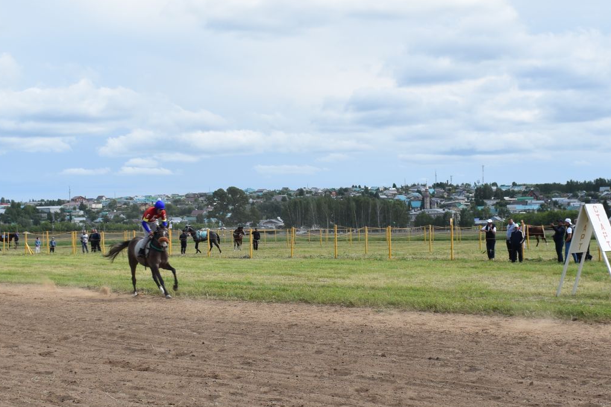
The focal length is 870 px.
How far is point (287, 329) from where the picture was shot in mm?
15137

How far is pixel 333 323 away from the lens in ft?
52.4

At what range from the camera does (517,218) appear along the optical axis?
214ft

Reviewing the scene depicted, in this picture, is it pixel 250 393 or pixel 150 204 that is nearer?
pixel 250 393

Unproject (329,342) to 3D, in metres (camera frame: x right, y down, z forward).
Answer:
(0.38, 2.18, 13.51)

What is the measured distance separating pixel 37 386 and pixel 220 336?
442 cm

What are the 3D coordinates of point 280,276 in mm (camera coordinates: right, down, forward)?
(-820, 2397, 28214)

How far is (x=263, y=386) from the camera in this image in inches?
398

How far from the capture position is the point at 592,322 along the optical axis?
1559 centimetres

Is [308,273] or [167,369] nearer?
[167,369]

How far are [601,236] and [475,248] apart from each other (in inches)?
1175

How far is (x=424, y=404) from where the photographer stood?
357 inches

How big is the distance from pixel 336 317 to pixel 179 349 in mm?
4518

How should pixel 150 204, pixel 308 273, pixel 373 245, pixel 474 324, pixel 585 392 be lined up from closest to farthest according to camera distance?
pixel 585 392 → pixel 474 324 → pixel 150 204 → pixel 308 273 → pixel 373 245

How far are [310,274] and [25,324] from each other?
1342 cm

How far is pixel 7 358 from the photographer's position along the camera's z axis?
1246cm

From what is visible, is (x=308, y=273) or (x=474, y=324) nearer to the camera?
(x=474, y=324)

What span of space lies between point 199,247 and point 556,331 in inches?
1671

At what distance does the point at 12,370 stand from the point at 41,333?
369 centimetres

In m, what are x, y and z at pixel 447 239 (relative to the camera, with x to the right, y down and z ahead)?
(9.79, 2.56, 60.31)

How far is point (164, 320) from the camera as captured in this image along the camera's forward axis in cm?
1691

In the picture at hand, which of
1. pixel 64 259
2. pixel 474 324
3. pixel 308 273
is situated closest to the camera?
pixel 474 324

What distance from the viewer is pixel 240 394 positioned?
9.73 metres
